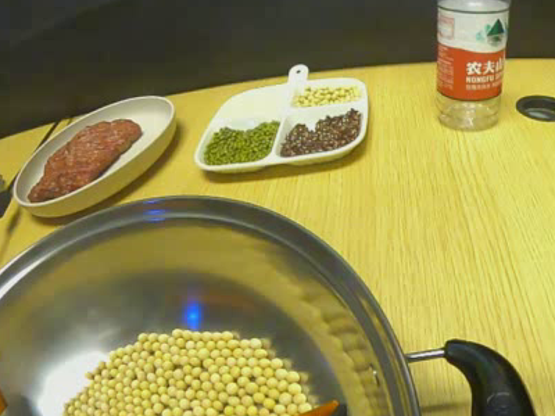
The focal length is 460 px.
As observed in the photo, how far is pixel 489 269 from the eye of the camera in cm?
24.5

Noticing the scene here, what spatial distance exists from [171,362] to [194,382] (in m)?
0.023

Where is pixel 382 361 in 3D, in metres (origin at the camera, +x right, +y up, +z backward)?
(0.032, -0.058, -0.139)

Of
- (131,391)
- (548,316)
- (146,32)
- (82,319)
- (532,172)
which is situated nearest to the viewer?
(548,316)

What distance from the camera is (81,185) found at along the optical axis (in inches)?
17.37

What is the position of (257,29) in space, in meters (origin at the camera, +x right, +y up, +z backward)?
(-0.042, 0.245, -0.523)

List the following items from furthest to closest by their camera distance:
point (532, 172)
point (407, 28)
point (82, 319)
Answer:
point (407, 28)
point (532, 172)
point (82, 319)

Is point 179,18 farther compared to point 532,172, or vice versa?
point 179,18

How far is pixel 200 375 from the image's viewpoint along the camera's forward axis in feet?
0.756

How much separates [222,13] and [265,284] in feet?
1.414

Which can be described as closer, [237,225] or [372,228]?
[237,225]

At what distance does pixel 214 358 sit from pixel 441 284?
0.142 metres

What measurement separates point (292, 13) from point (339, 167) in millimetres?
260

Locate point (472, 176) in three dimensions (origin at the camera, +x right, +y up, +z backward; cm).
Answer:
(14.8, 2.9, -32.0)

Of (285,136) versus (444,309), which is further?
(285,136)

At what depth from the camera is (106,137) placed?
19.42 inches

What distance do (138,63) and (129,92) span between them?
0.053 metres

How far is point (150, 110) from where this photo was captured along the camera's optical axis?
0.542 m

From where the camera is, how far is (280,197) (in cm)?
36.5

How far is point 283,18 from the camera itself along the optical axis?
50.6cm

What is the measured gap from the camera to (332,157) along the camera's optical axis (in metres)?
0.372

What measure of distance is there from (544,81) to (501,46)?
6.00 inches

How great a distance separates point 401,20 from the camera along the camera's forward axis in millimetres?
478
